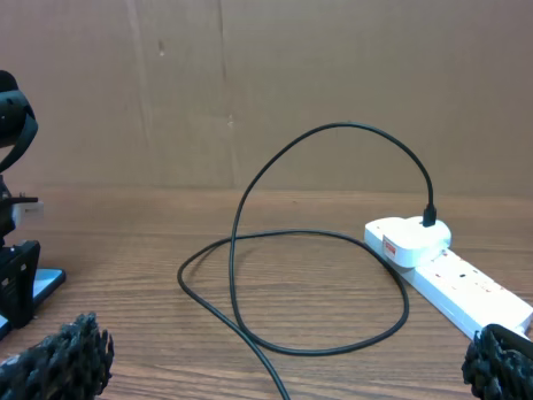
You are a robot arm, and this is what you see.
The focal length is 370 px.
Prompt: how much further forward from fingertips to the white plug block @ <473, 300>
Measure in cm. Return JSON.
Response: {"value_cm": 20.1}

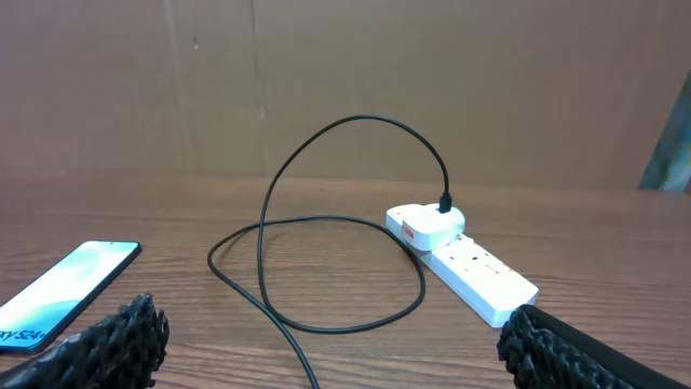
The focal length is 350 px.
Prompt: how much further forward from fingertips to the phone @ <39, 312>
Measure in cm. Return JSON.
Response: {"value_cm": 17.7}

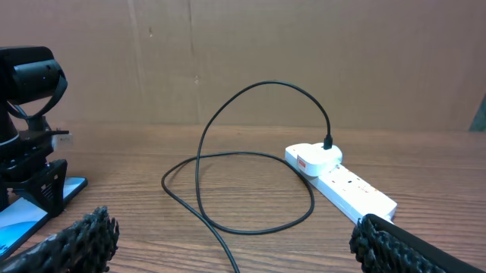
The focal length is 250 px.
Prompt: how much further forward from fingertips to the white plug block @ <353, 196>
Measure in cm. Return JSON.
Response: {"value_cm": 20.5}

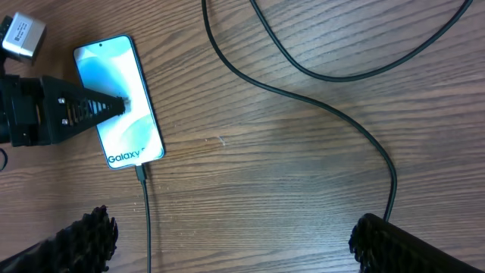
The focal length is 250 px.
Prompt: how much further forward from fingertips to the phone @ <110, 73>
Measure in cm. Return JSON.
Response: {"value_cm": 24.3}

